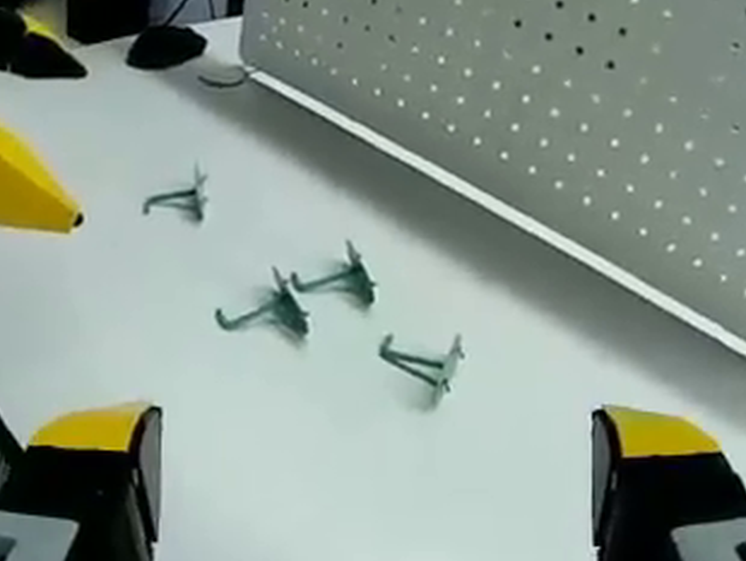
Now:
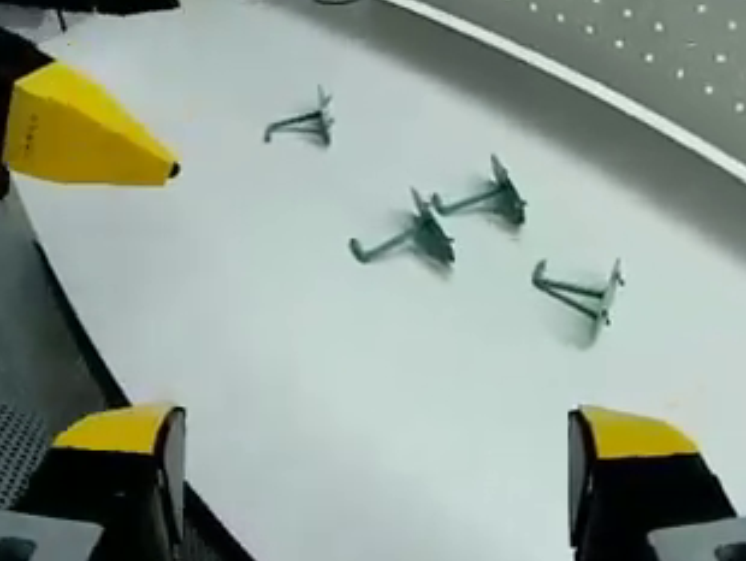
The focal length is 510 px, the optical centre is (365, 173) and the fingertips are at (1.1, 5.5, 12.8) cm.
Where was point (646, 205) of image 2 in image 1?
[489, 287]
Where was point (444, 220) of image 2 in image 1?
[301, 296]
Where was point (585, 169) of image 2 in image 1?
[435, 255]
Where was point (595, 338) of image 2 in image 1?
[436, 403]
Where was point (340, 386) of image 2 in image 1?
[203, 438]
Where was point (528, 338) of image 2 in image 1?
[372, 404]
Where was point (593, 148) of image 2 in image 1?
[443, 236]
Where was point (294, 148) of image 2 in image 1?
[170, 221]
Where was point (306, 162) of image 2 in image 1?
[180, 236]
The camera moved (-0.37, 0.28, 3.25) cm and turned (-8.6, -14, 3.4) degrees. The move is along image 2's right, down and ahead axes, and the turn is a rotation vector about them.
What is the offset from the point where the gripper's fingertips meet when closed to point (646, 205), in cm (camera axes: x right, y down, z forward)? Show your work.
Same point in image 1: (489, 287)
Lens distortion: too large to triangulate
Depth by eye ≈ 27.9 cm
Right of the camera ≈ 17.2 cm
Down from the camera ≈ 2.0 cm
Offset = (right, down, depth) - fingertips = (17.2, 2.0, 27.9) - (1.1, 5.5, 12.8) = (16.1, -3.5, 15.1) cm
Would the fingertips close on that exact spot? no
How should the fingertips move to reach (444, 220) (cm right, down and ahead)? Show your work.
Same point in image 1: (301, 296)
Lens distortion: too large to triangulate
Depth by eye ≈ 27.2 cm
Right of the camera = (x - centre x) · depth / focal length = (444 - 365) · 27.2 / 510 = 4.2 cm
Down from the camera = (y - centre y) · depth / focal length = (220 - 173) · 27.2 / 510 = 2.5 cm
Offset = (right, down, depth) - fingertips = (4.2, 2.5, 27.2) - (1.1, 5.5, 12.8) = (3.1, -3.0, 14.4) cm
Would the fingertips close on that exact spot? no
